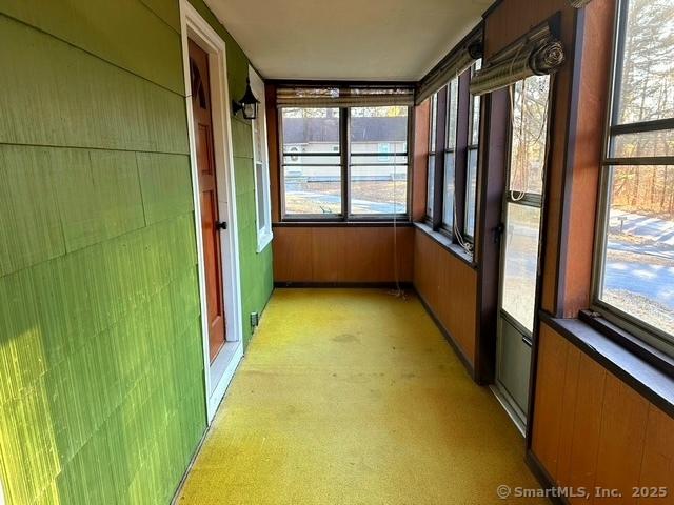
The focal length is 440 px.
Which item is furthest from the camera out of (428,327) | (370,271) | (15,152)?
(370,271)

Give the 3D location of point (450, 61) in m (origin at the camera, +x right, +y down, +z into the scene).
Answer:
(0.87, -1.47, 3.38)

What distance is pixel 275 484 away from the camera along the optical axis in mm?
2016

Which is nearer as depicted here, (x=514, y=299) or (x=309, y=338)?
(x=514, y=299)

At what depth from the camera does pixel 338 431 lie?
7.92ft

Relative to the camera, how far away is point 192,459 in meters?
2.15

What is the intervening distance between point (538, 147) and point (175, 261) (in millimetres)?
1843

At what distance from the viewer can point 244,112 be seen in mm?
3381

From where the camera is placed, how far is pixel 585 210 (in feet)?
5.78

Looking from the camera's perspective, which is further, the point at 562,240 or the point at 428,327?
the point at 428,327

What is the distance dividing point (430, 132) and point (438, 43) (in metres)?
1.52

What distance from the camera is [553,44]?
67.9 inches

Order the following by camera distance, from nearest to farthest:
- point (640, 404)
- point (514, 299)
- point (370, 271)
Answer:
1. point (640, 404)
2. point (514, 299)
3. point (370, 271)

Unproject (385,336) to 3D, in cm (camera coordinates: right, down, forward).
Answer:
(42, 72, 376)

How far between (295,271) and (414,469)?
331cm

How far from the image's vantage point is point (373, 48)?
136 inches

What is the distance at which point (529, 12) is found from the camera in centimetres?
207

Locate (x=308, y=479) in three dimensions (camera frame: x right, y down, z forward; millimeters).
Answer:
(-135, 1058, 2049)

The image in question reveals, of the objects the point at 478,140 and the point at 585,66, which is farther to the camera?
the point at 478,140

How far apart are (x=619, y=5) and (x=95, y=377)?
2.19 metres

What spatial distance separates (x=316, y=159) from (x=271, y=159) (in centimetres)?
52

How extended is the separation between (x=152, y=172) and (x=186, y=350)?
88cm

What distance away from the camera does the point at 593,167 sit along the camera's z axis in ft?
5.70
